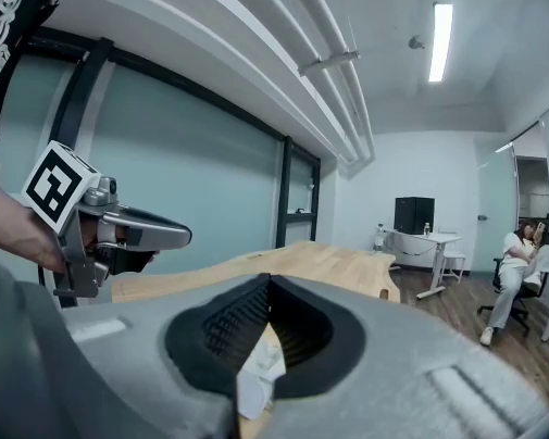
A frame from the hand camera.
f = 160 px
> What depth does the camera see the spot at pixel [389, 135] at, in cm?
258.4 centimetres.
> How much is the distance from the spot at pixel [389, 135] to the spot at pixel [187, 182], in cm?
352.3 centimetres.
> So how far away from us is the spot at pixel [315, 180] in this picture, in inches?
96.9 inches.
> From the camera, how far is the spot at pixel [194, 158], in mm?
981 millimetres.
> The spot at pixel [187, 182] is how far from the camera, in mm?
978 millimetres.
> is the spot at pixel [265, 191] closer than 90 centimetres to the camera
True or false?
False.
